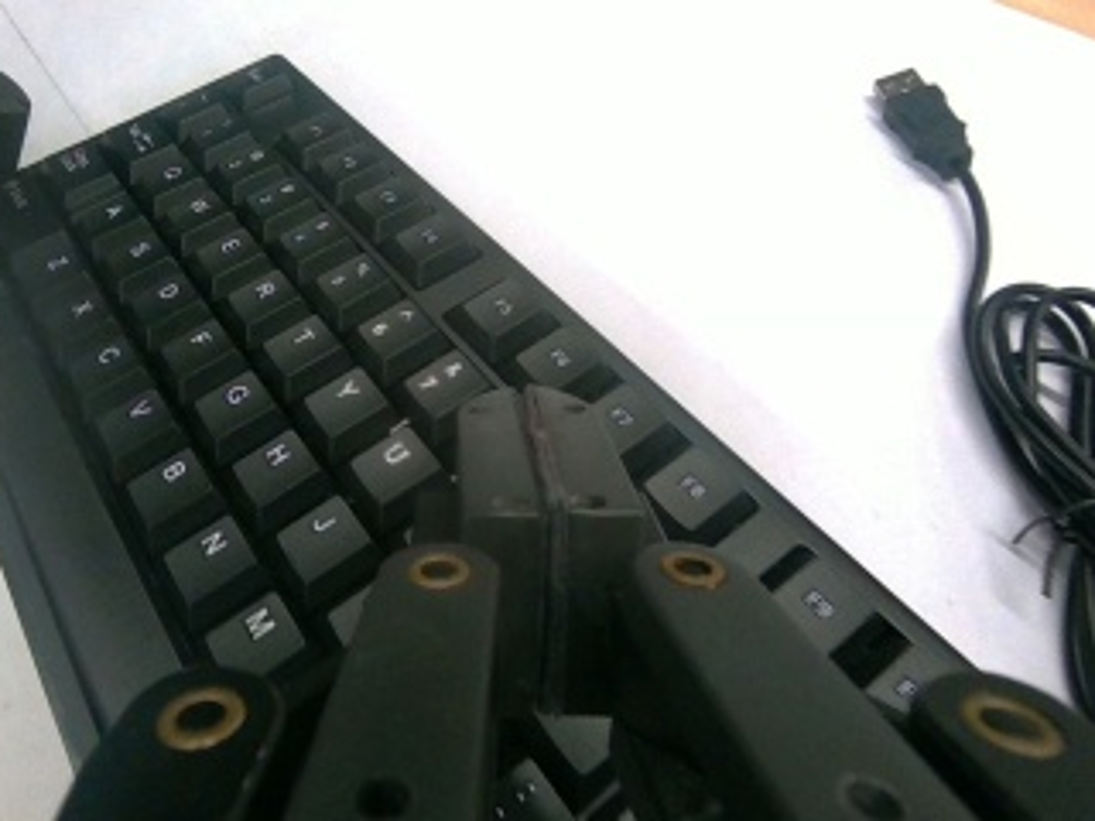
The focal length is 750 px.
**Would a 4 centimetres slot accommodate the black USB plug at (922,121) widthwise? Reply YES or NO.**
YES

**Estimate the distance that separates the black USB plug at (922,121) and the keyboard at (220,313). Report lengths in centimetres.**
21.0 centimetres

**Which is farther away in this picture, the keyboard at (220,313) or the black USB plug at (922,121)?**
the black USB plug

